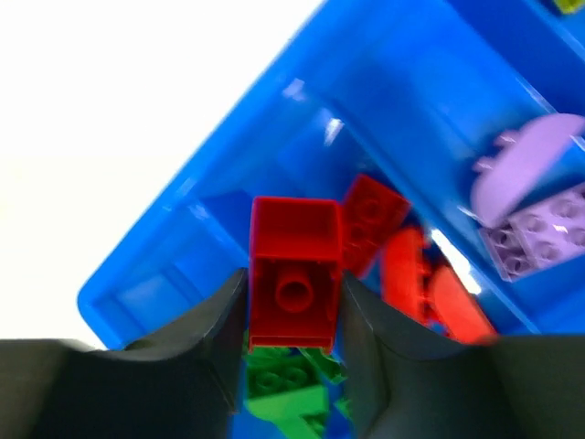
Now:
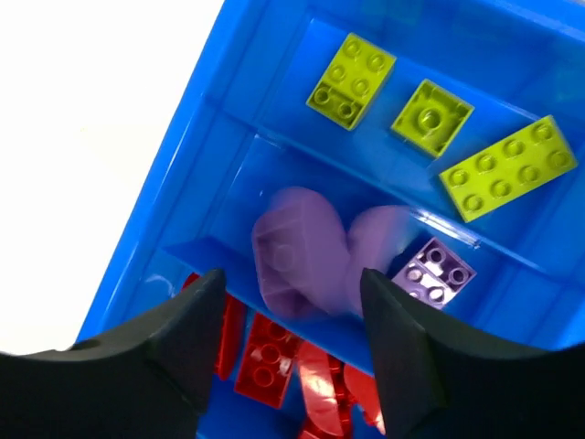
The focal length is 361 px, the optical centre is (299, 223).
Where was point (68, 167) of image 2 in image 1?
out of view
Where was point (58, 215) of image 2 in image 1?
[168, 25]
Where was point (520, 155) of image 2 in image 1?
out of view
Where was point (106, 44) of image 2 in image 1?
out of view
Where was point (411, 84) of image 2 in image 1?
out of view
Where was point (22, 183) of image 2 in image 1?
out of view
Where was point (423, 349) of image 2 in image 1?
on the gripper
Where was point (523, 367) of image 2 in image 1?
on the gripper
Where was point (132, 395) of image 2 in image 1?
on the gripper
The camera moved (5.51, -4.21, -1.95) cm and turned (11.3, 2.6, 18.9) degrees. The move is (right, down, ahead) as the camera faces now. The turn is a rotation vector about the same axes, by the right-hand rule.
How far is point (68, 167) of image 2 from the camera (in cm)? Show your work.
Same point in image 1: out of view, so can't triangulate
Estimated depth ≈ 27.3 cm
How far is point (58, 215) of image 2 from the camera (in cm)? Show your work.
Same point in image 1: (168, 25)
Lens distortion: small
Corrected for the turn = (168, 25) rotated by (-11.3, -2.6, -18.9) degrees = (116, 157)
Shift in x = 116 - 58 = 58 px
Pixels from centre = 116 - 299 = -183 px
Depth = (focal length × move right - pixels from centre × move ahead) / shift = (361 × 5.51 - (-183) × (-1.95)) / 58 = (1989.11 - 356.85) / 58 = 1632.26 / 58 = 28.1 cm
